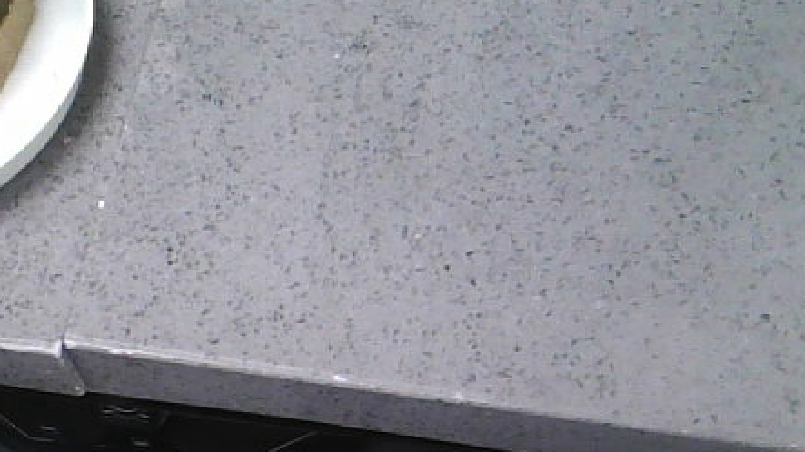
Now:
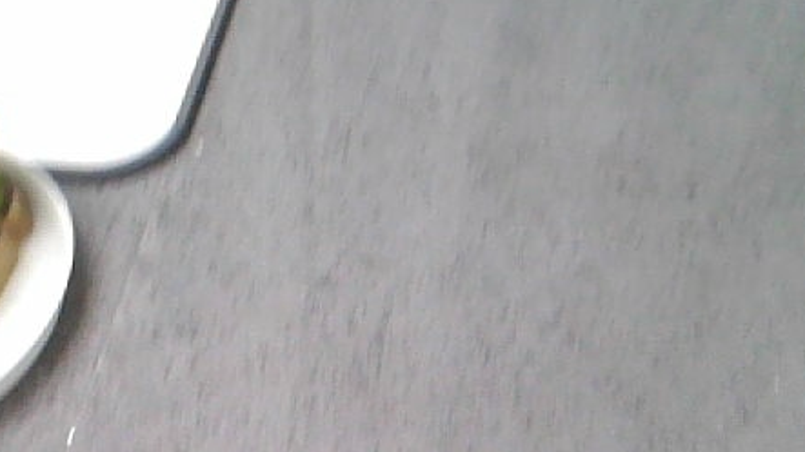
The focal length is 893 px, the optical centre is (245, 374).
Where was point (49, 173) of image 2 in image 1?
out of view
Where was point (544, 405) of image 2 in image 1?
[577, 178]
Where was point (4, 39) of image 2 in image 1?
out of view
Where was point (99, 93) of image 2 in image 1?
out of view
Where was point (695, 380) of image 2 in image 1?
[733, 153]
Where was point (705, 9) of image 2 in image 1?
out of view
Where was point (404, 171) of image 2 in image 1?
out of view
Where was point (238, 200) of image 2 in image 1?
out of view
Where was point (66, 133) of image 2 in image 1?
out of view
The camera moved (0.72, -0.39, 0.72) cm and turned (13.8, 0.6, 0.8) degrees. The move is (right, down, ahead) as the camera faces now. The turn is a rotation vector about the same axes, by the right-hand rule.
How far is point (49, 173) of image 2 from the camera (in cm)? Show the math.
Match in image 1: out of view, so can't triangulate
Estimated depth ≈ 42.4 cm
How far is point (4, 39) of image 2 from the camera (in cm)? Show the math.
Match in image 1: out of view, so can't triangulate
Estimated depth ≈ 49.4 cm
